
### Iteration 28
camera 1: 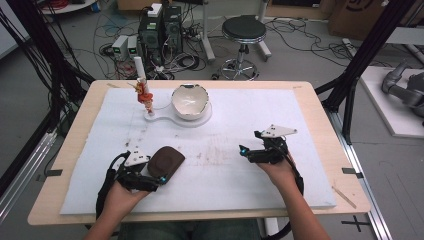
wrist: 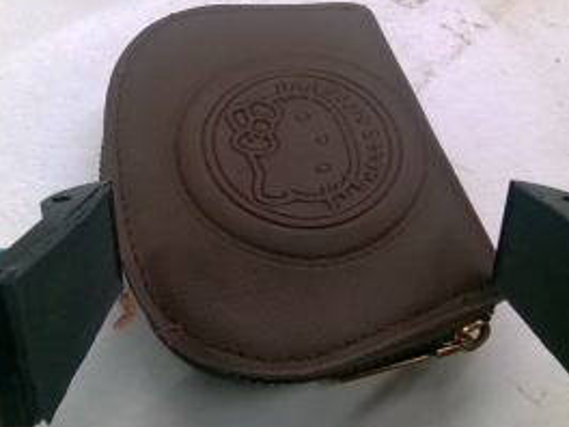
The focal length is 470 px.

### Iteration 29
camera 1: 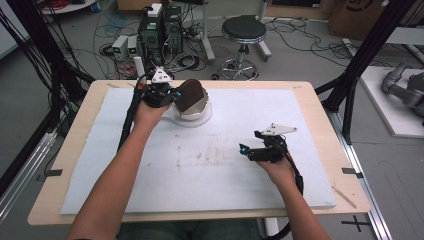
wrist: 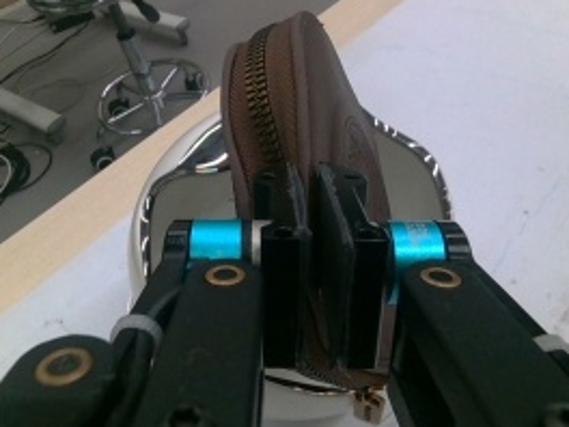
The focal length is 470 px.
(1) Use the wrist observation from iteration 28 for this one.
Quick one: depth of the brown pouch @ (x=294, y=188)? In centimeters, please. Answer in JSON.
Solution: {"estimate_cm": 11.1}
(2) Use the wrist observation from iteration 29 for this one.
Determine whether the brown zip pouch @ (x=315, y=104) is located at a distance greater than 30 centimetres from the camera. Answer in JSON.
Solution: {"estimate": false}

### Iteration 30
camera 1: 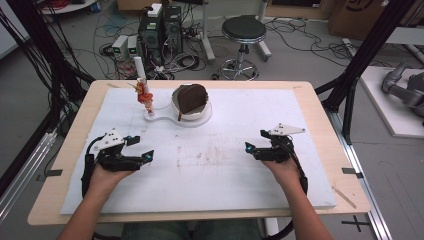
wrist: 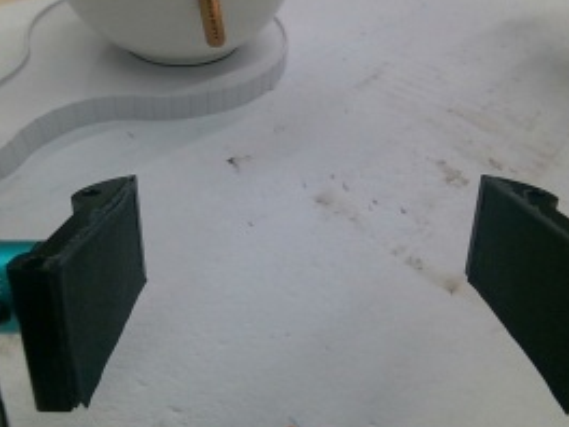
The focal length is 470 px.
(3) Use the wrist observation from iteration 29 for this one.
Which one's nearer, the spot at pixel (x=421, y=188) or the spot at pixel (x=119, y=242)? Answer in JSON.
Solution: {"estimate": "spot at pixel (x=421, y=188)"}
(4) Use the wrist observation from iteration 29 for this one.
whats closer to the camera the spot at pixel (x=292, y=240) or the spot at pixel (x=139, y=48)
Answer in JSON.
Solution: {"estimate": "spot at pixel (x=292, y=240)"}
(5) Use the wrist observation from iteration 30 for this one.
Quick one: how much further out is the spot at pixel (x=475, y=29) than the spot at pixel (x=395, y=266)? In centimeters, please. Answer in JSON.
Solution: {"estimate_cm": 19.9}
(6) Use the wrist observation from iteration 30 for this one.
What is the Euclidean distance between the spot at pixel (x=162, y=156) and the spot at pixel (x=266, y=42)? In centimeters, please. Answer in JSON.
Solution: {"estimate_cm": 12.5}
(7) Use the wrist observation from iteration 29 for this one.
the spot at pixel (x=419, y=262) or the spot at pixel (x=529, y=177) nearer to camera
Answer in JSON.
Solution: {"estimate": "spot at pixel (x=419, y=262)"}
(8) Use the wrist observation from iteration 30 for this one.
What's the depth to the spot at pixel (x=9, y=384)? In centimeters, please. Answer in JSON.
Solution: {"estimate_cm": 15.1}
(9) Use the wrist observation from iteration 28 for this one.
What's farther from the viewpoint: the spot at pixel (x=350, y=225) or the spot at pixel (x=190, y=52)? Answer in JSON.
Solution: {"estimate": "spot at pixel (x=190, y=52)"}
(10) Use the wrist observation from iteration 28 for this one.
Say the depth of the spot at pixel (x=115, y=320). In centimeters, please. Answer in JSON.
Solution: {"estimate_cm": 12.0}
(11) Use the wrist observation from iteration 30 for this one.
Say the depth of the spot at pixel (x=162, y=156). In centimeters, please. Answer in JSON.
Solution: {"estimate_cm": 24.0}
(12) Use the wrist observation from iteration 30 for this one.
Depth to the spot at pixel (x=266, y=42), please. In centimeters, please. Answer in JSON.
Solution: {"estimate_cm": 31.5}
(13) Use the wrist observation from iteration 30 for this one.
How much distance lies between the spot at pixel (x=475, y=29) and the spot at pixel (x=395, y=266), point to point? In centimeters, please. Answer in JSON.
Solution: {"estimate_cm": 29.4}
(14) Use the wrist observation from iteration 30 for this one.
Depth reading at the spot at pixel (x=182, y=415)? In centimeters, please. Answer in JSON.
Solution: {"estimate_cm": 15.2}
